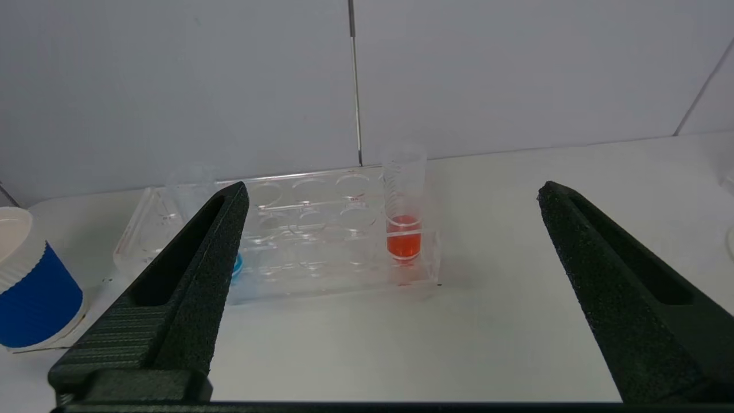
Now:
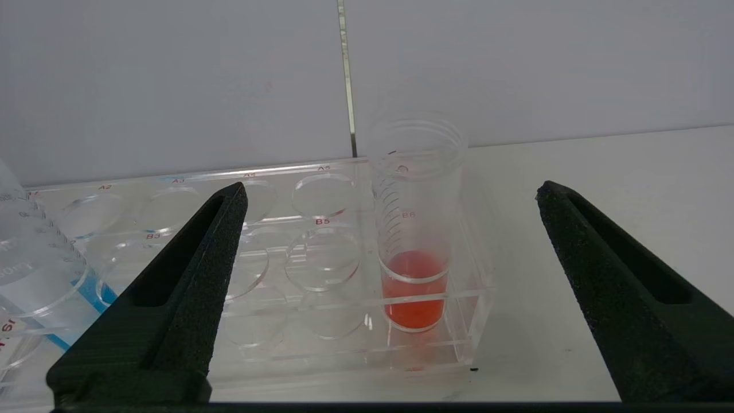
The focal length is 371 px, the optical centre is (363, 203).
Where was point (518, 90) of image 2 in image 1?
[470, 120]
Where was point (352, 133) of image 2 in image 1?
[359, 150]
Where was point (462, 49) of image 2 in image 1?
[431, 94]
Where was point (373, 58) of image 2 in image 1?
[373, 101]
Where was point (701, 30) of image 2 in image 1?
[582, 82]
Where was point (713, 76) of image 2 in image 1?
[596, 109]
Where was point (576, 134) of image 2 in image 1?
[512, 148]
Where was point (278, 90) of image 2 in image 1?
[311, 122]
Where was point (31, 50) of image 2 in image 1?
[154, 99]
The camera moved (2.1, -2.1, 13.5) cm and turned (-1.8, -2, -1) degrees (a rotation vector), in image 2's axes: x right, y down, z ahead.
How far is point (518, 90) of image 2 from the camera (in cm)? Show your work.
Match in image 1: (470, 120)
Lens distortion: small
Without the rotation = (470, 120) rotated by (1.8, 2, 1) degrees = (487, 109)
Shift in x = 487 - 518 = -31 px
Pixels from centre = 487 - 363 = 124 px
Depth = (focal length * move right - pixels from centre * move ahead) / shift = (371 * 2.1 - 124 * 13.5) / (-31) = (779.1 - 1674) / (-31) = -894.9 / (-31) = 28.9 cm
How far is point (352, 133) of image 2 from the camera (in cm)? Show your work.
Match in image 1: (359, 150)
Lens distortion: small
Without the rotation = (359, 150) rotated by (1.8, 2, 1) degrees = (373, 138)
Shift in x = 373 - 352 = 21 px
Pixels from centre = 373 - 363 = 10 px
Depth = (focal length * move right - pixels from centre * move ahead) / shift = (371 * 2.1 - 10 * 13.5) / 21 = (779.1 - 135) / 21 = 644.1 / 21 = 30.7 cm
